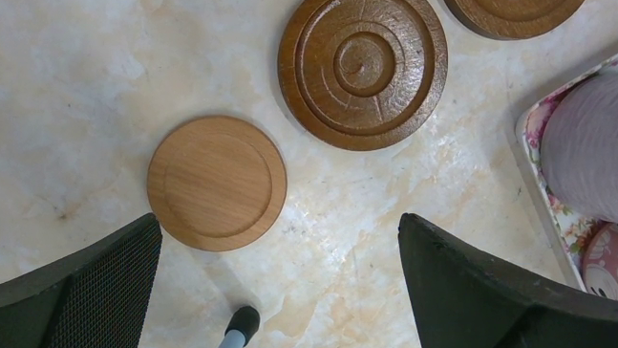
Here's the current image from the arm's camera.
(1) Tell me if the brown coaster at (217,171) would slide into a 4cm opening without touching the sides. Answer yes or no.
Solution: no
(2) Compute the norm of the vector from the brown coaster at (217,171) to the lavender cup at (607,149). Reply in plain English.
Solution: Roughly 23.6cm in a straight line.
